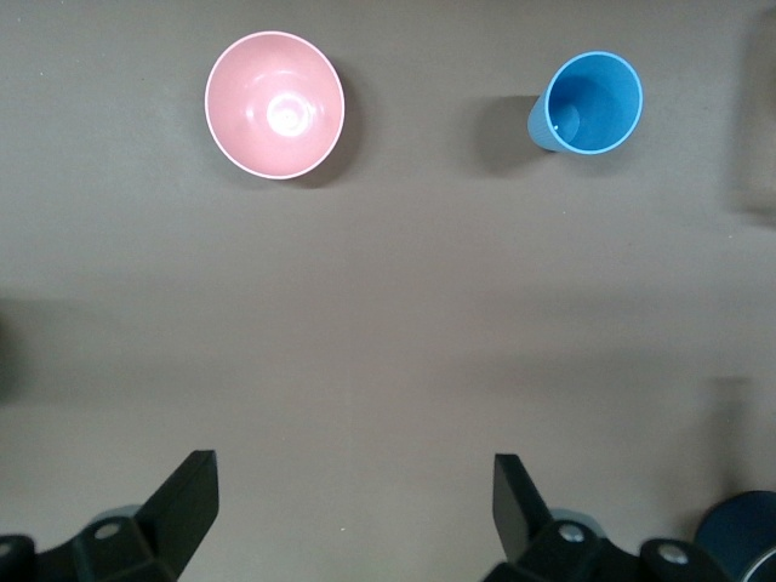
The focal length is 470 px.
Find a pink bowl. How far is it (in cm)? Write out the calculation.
Position in the image: (273, 93)
Endpoints: (274, 32), (274, 178)
Span in the image = 178 - 32 = 146 px
True span ≈ 13.8 cm
Distance = focal length · true span / span in the image = 470 · 13.8 / 146 = 44.4 cm
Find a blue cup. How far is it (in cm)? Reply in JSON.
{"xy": [586, 112], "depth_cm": 48.1}
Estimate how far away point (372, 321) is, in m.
0.55
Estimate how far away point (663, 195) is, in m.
0.51
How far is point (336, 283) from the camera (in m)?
0.54
